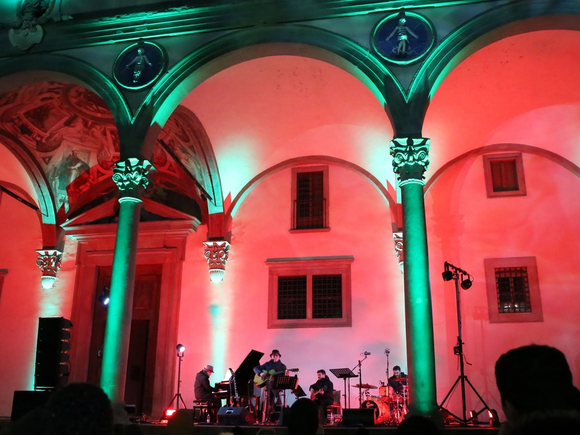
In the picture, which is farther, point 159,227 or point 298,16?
point 159,227

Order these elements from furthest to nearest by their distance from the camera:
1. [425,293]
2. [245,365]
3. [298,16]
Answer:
[245,365] > [298,16] > [425,293]

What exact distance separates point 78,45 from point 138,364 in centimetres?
757

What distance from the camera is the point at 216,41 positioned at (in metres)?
9.77

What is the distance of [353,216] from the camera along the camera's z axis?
14.2 meters

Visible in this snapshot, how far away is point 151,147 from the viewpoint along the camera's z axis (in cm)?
978

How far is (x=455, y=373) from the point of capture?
1257 cm

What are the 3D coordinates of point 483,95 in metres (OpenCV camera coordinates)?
(3.86, -2.45, 11.97)

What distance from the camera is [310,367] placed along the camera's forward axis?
13.2 meters

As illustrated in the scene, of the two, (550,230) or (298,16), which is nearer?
(298,16)

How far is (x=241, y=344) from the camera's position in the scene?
44.8 ft

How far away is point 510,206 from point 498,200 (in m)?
0.28

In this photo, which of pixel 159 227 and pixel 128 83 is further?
pixel 159 227

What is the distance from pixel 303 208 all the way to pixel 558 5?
7.48 m

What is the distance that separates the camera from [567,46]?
10.4 meters

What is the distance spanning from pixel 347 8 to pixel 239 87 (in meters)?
3.16

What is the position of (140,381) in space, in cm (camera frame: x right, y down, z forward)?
(-353, 387, 1392)

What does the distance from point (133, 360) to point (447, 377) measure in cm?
727

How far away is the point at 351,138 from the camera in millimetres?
13519

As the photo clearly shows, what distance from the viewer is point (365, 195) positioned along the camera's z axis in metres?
14.3

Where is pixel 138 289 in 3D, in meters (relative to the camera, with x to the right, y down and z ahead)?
(-3.78, 1.80, 14.72)

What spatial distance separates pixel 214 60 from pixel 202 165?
14.3ft

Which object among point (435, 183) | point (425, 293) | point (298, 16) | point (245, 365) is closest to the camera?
point (425, 293)
